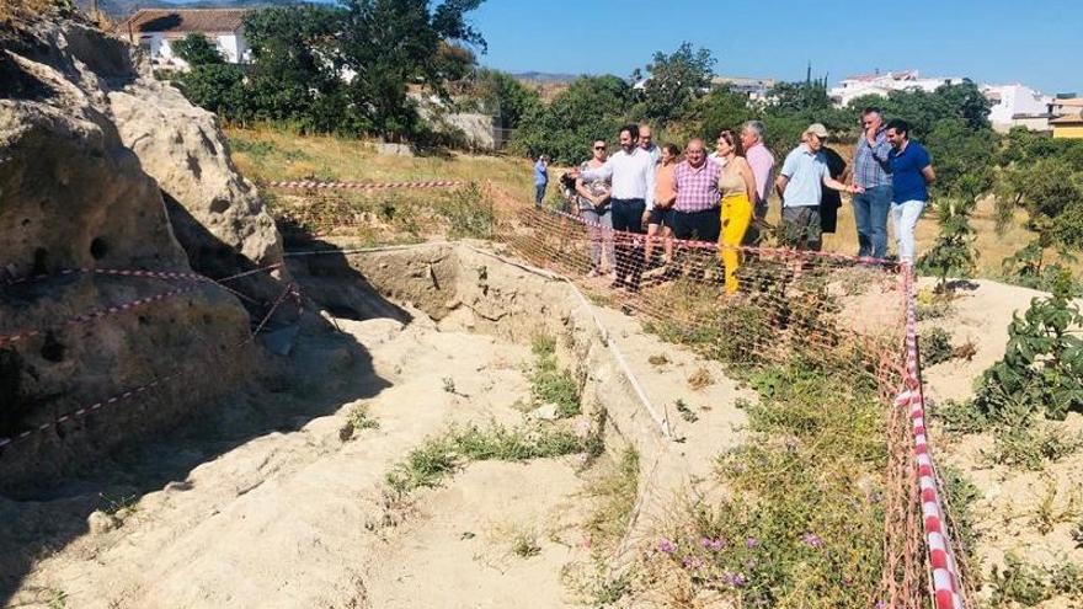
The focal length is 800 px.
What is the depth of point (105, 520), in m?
5.375
